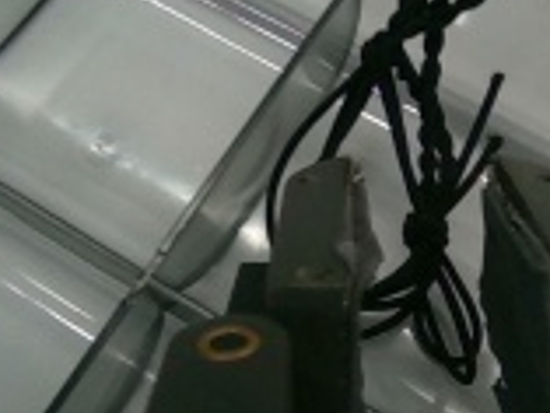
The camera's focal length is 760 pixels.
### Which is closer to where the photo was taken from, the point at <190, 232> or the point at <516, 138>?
The nearer to the camera, of the point at <190, 232> and the point at <516, 138>, is the point at <190, 232>.

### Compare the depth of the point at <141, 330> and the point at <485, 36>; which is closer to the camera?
Looking at the point at <141, 330> and the point at <485, 36>, the camera sits closer to the point at <141, 330>.

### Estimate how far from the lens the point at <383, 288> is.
The point at <383, 288> has a depth from the camera of 11.4 cm.

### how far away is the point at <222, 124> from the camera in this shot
The distance between the camera and the point at <222, 124> comes out to 14.1 cm.

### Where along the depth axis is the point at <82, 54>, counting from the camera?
The point at <82, 54> lies at roughly 14.9 cm from the camera.

